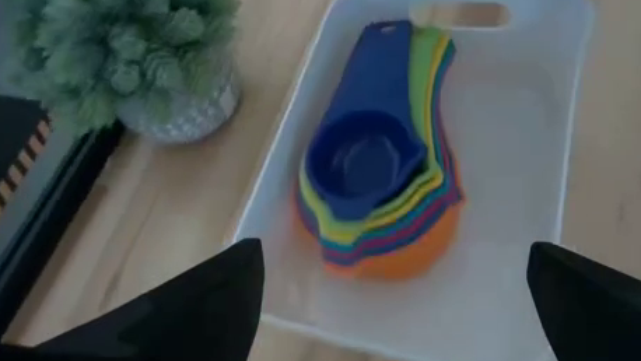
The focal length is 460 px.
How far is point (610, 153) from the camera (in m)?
0.258
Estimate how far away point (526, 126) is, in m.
0.277
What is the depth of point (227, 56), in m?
0.311
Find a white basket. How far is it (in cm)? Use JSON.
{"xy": [451, 322], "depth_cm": 23.4}
